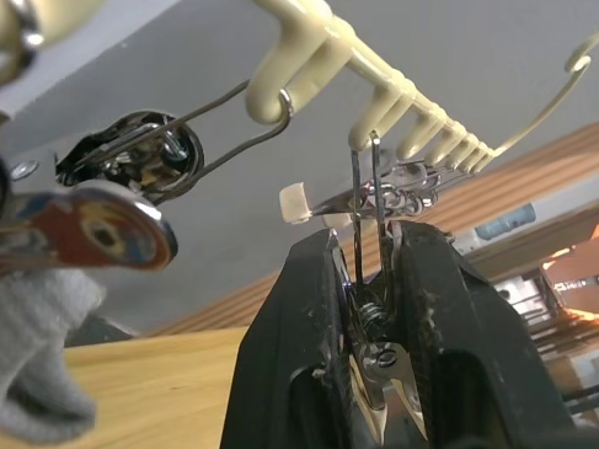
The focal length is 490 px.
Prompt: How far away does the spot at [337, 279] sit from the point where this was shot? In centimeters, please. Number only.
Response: 9

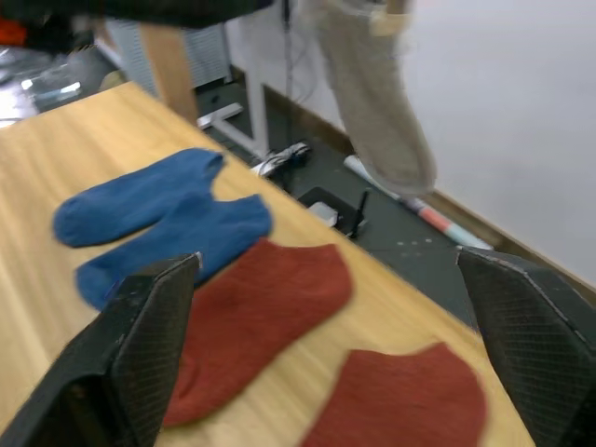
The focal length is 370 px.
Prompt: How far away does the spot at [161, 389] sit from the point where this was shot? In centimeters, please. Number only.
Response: 7

